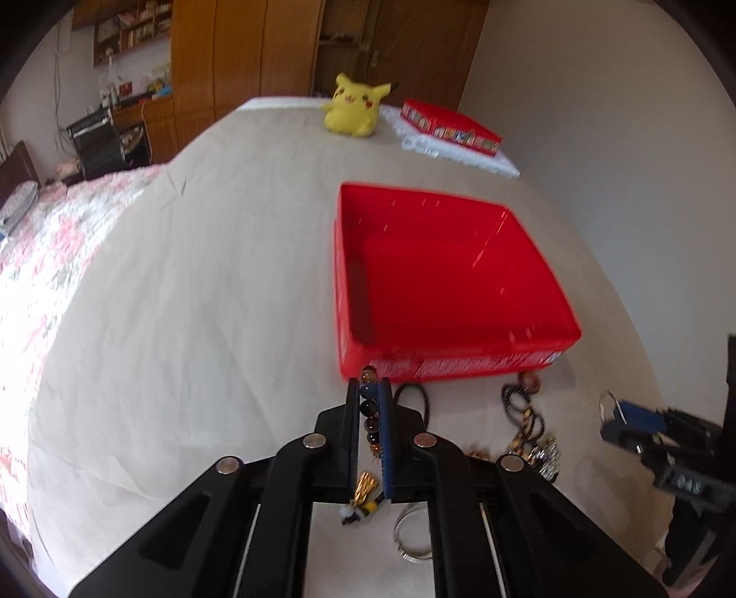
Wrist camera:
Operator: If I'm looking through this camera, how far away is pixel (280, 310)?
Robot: 270 millimetres
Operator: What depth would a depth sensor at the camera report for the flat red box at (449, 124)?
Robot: 589 millimetres
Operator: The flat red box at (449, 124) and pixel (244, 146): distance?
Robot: 501 millimetres
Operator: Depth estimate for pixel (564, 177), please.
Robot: 1058 millimetres
